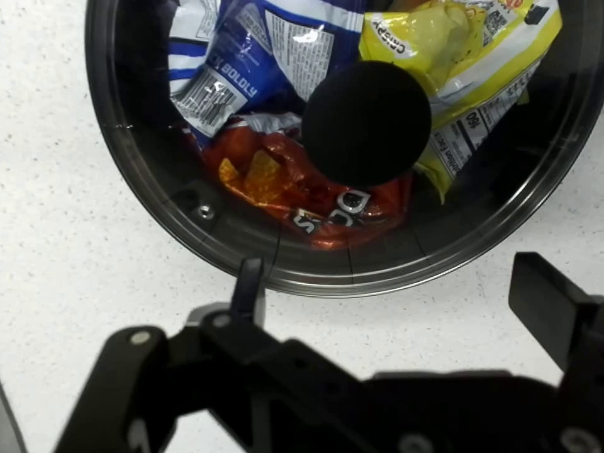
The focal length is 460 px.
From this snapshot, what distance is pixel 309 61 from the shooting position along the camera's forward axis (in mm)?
213

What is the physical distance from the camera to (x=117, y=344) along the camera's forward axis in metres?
0.104

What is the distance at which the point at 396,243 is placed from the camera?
0.340 m

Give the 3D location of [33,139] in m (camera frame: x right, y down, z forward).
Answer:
(-0.189, -0.061, 0.322)

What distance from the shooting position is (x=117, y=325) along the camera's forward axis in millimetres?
413

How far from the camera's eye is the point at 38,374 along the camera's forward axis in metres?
0.442

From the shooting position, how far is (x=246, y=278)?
0.471ft

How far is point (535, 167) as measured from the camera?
28.7 cm

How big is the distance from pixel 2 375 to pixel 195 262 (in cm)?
23.8

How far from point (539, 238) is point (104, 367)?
1.211ft

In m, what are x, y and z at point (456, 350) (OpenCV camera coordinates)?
(0.148, 0.118, 0.442)

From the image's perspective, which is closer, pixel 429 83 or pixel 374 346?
pixel 429 83

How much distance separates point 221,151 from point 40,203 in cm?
16.7

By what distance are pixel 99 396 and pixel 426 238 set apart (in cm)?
27.6

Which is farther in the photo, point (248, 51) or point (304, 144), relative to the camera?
point (248, 51)

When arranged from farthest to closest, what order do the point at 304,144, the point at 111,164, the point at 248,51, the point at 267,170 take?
the point at 111,164 > the point at 267,170 > the point at 248,51 > the point at 304,144

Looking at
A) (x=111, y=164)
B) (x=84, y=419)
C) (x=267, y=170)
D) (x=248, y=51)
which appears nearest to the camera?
(x=84, y=419)

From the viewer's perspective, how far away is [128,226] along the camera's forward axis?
36.1cm

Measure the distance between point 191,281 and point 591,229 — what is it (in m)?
0.334

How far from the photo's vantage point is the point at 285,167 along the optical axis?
0.273m

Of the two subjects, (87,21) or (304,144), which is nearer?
(304,144)

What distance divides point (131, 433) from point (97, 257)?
324 millimetres

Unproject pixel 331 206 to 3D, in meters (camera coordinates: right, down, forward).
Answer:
(0.019, -0.013, 0.291)
